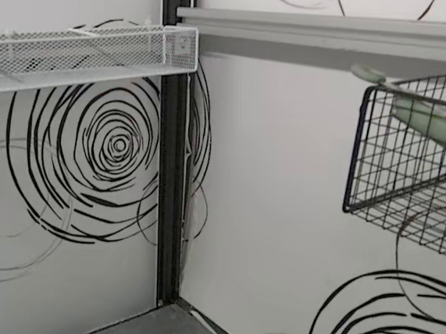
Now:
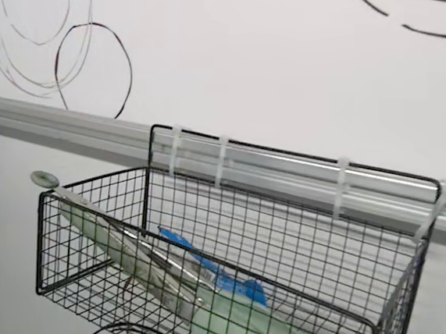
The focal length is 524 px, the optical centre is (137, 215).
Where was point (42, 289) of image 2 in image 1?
[351, 205]
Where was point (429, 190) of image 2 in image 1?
out of view
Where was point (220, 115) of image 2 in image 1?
out of view
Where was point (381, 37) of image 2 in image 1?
out of view
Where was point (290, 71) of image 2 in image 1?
out of view
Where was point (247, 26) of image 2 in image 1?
out of view
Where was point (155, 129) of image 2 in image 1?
out of view
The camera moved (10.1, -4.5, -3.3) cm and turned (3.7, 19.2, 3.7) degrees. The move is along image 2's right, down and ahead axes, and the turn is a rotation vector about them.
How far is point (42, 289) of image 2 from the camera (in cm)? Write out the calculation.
Match in image 1: (351, 205)
Lens distortion: small, but non-square pixels can throw off triangulation
Depth ~ 44.4 cm
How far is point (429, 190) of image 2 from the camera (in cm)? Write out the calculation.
Match in image 1: out of view, so can't triangulate
Depth ~ 38.2 cm
